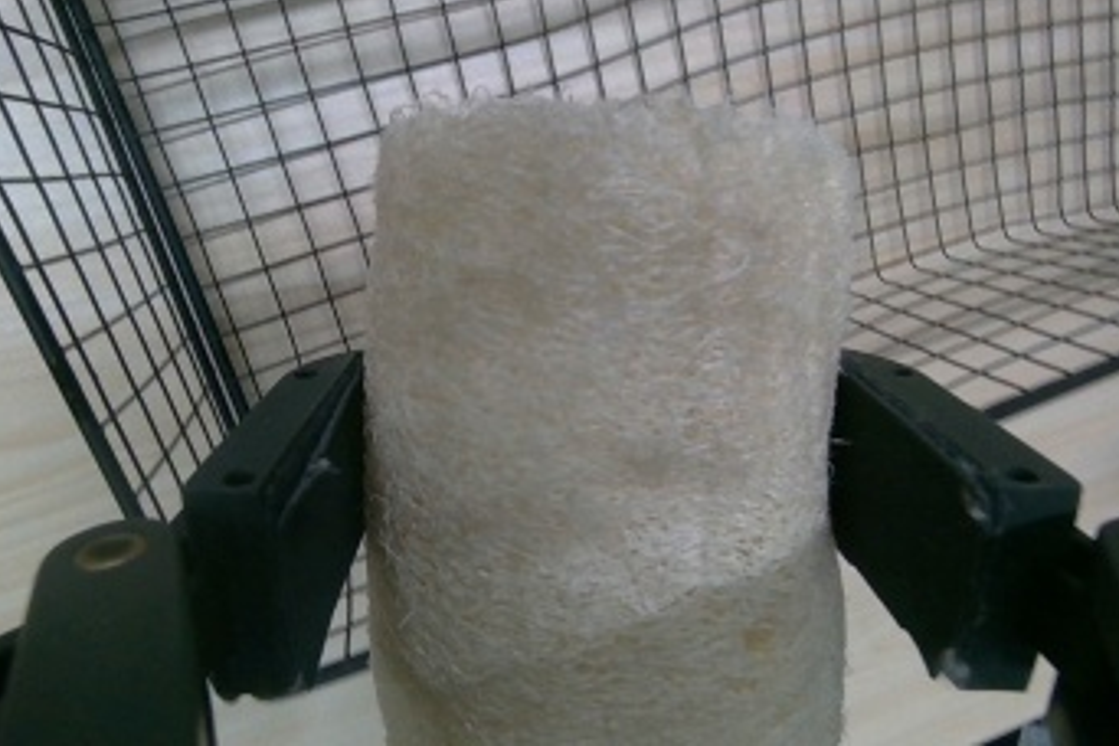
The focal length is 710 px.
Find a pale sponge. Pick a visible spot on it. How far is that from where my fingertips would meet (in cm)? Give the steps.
Where the fingertips would meet: at (587, 400), depth ~ 11.4 cm
Pale sponge: at (616, 256), depth ~ 7.1 cm
Forward = object depth - fingertip depth = 7.1 - 11.4 = -4.3 cm
Right of the fingertips ~ -0.1 cm
Down from the fingertips ~ -1.7 cm
Distance = sqrt(forward**2 + right**2 + down**2) = sqrt((-4.3)**2 + (-0.1)**2 + (-1.7)**2) = 4.6 cm
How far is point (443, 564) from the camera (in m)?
0.078
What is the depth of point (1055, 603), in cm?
6.7
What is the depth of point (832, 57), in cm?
21.5
